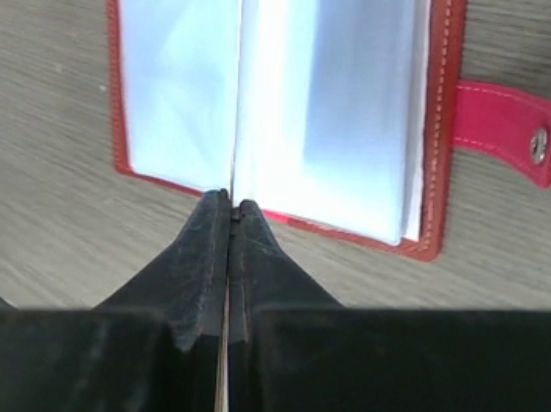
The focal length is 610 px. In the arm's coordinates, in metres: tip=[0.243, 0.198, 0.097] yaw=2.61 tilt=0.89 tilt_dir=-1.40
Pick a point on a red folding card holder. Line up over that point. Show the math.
Red folding card holder: at (503, 122)
Where the gripper would land: (369, 150)
Error right in the picture ≈ 0.042 m
Error up in the picture ≈ 0.015 m
Picture right, in the arm's axes = (cos(yaw), sin(yaw)) = (cos(2.61), sin(2.61)) = (-0.862, 0.507)
Picture up, in the arm's axes = (-sin(yaw), cos(yaw)) = (-0.507, -0.862)
Move = error right × picture right + error up × picture up = 0.042 × (-0.862, 0.507) + 0.015 × (-0.507, -0.862) = (-0.044, 0.008) m
New position = tip + move = (0.243, 0.198) + (-0.044, 0.008) = (0.199, 0.206) m
Length of the move = √((-0.044)² + 0.008²) = 0.045 m
Already lined up (within 0.02 m)? 0.045 ≥ 0.02, so no
